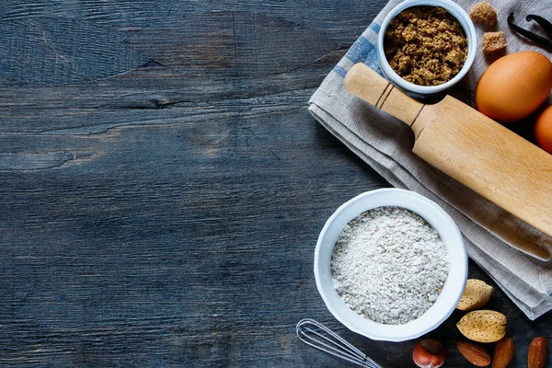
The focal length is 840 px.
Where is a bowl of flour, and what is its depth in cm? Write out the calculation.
Location: (390, 264)
Opposite edges: (326, 222), (453, 308)
Apparent span = √((453 - 326)² + (308 - 222)²) = 153 px
Real span ≈ 11.3 cm
Depth = focal length · real span / apparent span = 840 · 11.3 / 153 = 62.0 cm
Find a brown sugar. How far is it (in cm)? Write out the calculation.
Location: (425, 45)
Opposite edges: (387, 28), (464, 62)
Apparent span = √((464 - 387)² + (62 - 28)²) = 84 px
Real span ≈ 6.0 cm
Depth = focal length · real span / apparent span = 840 · 6.0 / 84 = 60.0 cm
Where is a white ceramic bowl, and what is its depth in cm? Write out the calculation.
Location: (427, 215)
Opposite edges: (327, 221), (454, 307)
Apparent span = √((454 - 327)² + (307 - 221)²) = 153 px
Real span ≈ 11.3 cm
Depth = focal length · real span / apparent span = 840 · 11.3 / 153 = 62.0 cm
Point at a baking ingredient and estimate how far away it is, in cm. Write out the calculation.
Location: (389, 265)
Opposite edges: (352, 220), (425, 310)
Apparent span = √((425 - 352)² + (310 - 220)²) = 116 px
Real span ≈ 8.5 cm
Depth = focal length · real span / apparent span = 840 · 8.5 / 116 = 61.6 cm
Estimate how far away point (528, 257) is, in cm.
62.9
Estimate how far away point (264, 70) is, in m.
0.655
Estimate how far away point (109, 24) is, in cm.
65.8
